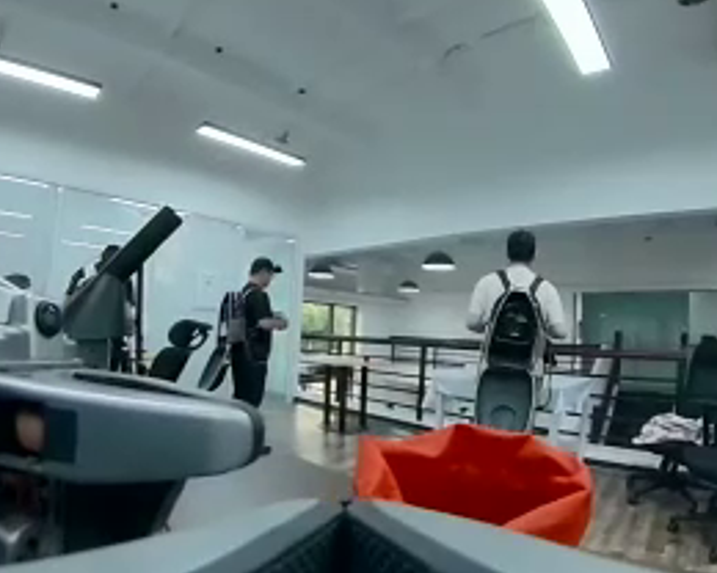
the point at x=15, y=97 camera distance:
3.374 m
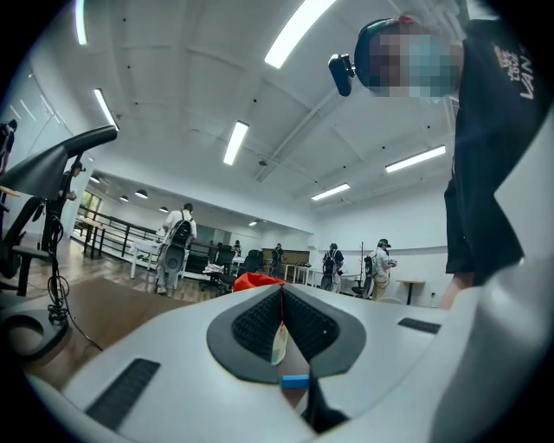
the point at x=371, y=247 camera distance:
3.265 m
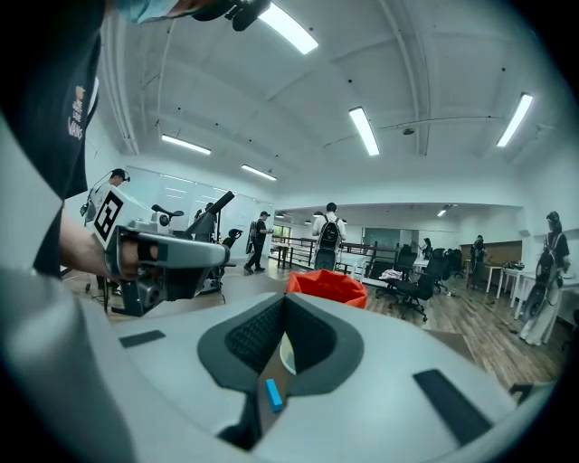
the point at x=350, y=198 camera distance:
3.741 m
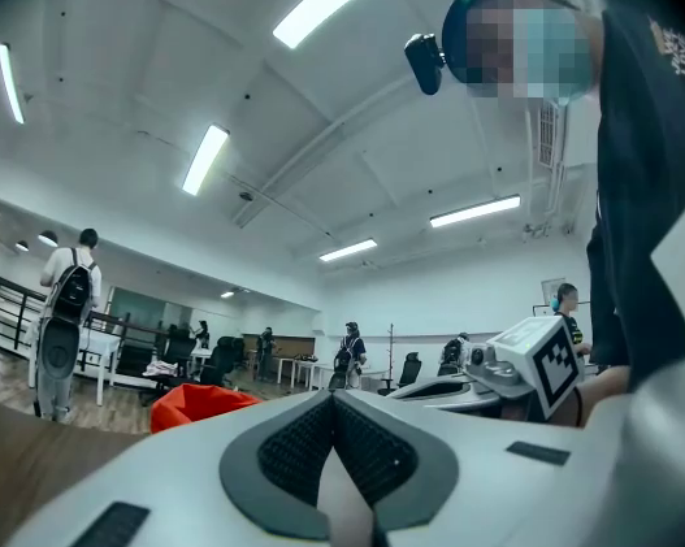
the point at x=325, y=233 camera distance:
3.584 m
